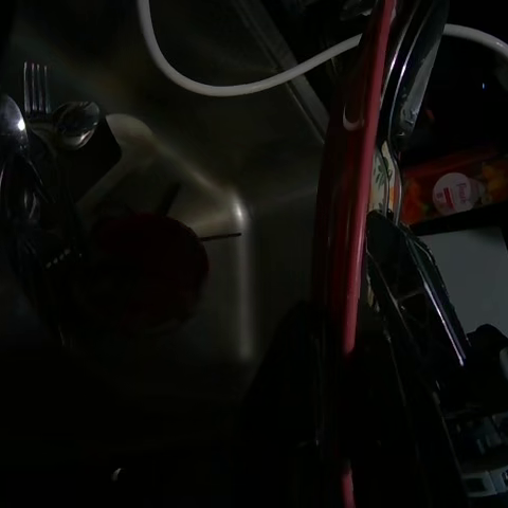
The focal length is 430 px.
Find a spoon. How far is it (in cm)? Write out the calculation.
Pixel: (75, 121)
Edge pixels: (76, 102), (76, 149)
Span in the image = 149 - 102 = 47 px
Physical span ≈ 4.4 cm
Depth = focal length × physical span / span in the image = 430 × 4.4 / 47 = 40.3 cm
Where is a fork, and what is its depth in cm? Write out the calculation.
Pixel: (36, 74)
Edge pixels: (37, 64), (37, 121)
Span in the image = 121 - 64 = 57 px
Physical span ≈ 5.1 cm
Depth = focal length × physical span / span in the image = 430 × 5.1 / 57 = 38.5 cm
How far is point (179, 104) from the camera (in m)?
0.470
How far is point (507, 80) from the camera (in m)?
0.437
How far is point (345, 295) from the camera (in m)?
0.083
